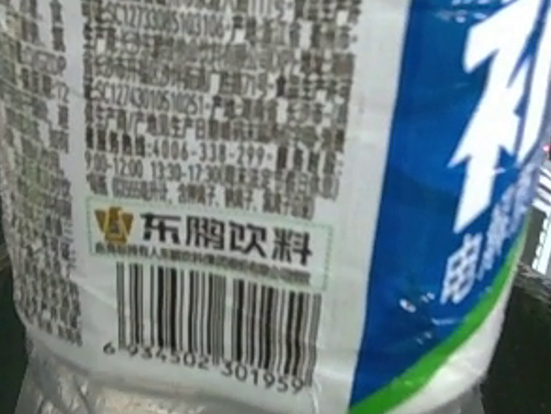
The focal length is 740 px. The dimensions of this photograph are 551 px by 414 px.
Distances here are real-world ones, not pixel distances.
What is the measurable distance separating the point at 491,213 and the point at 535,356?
0.050 m

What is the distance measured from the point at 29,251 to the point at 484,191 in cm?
4.8

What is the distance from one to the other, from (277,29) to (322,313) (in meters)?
0.030

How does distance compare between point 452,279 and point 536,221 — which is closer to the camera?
point 452,279

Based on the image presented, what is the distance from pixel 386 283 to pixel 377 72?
2.2 centimetres

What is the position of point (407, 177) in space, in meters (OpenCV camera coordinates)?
(0.012, -0.003, 0.066)

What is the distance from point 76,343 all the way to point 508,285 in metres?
0.049

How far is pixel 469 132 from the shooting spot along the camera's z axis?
0.213 feet

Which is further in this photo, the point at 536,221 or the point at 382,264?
the point at 536,221

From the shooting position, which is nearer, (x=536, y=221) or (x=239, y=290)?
(x=239, y=290)

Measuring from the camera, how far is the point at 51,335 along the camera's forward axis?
8.4cm

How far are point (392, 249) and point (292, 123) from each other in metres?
0.016

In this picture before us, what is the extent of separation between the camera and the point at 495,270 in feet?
0.254

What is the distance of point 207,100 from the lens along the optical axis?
0.064 m

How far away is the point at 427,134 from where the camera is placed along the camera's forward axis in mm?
64

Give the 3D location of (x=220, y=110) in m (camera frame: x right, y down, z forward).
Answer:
(-0.005, -0.009, 0.065)

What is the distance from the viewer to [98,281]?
7.7 cm

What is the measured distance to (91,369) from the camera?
0.085m

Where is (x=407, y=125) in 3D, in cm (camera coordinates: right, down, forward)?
(1.1, -0.7, 6.3)

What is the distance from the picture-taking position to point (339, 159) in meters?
0.066

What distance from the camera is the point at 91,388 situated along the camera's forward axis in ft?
0.296
